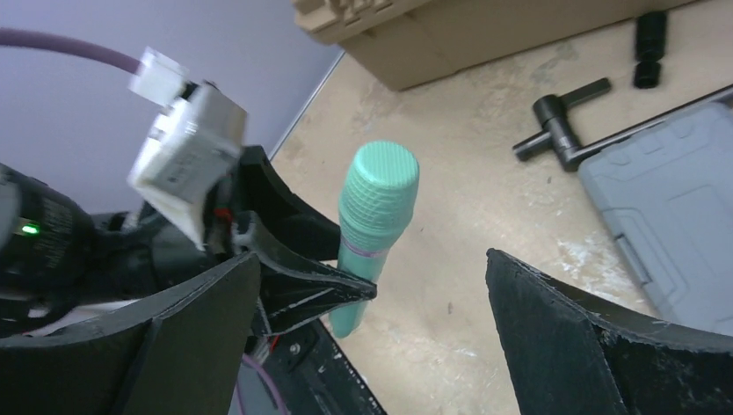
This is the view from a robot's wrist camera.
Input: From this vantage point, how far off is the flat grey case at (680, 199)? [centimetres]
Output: around 29.2 centimetres
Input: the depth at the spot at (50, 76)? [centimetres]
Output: around 51.8 centimetres
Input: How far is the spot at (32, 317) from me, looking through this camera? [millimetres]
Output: around 215 millimetres
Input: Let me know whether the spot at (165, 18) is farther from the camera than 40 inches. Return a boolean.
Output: false
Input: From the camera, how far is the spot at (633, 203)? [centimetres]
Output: around 31.0 centimetres
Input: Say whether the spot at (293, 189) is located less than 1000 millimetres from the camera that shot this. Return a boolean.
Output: true
